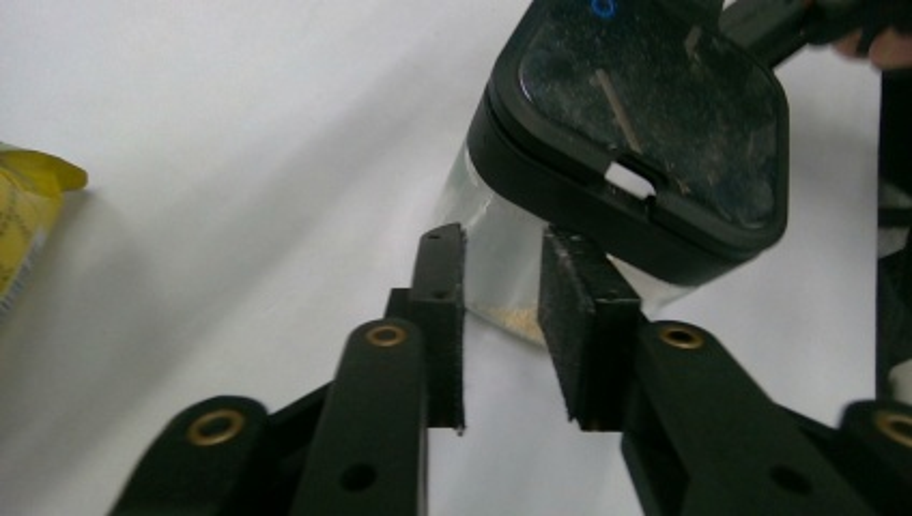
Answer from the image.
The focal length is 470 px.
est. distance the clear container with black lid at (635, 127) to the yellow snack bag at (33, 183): 0.157 m.
